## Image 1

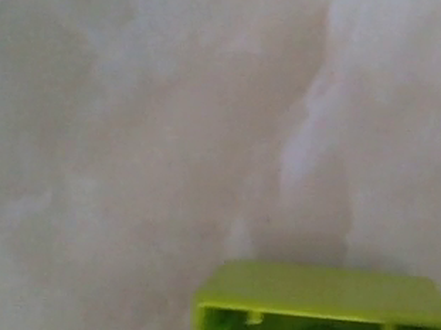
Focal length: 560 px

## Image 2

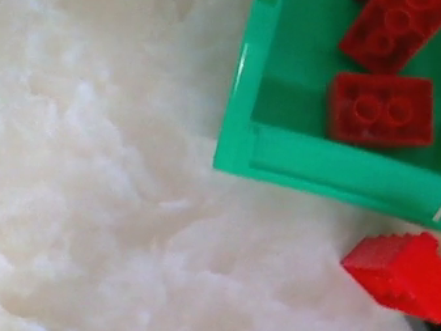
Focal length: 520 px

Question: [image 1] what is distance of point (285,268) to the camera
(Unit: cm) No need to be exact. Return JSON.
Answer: {"result_cm": 8}

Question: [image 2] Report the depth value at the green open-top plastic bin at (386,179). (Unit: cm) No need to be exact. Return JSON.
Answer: {"result_cm": 22}

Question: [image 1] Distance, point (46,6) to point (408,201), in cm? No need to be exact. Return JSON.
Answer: {"result_cm": 6}

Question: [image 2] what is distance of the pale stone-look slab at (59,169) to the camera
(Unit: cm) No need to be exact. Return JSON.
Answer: {"result_cm": 25}

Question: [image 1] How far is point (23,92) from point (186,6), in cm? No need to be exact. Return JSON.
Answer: {"result_cm": 3}

